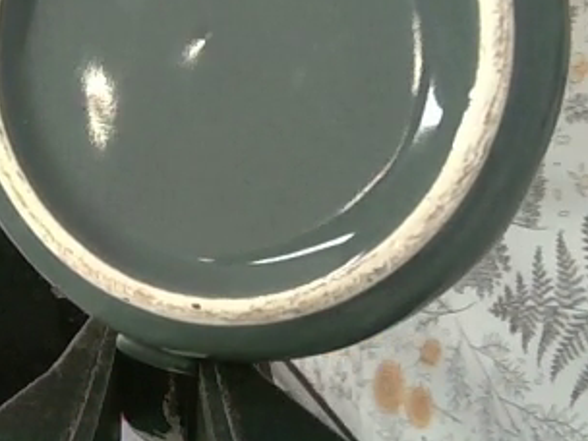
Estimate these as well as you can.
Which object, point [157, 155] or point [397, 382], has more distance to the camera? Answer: point [397, 382]
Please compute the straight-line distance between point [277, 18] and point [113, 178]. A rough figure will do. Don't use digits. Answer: three centimetres
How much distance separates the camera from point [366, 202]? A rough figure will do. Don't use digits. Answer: ten centimetres
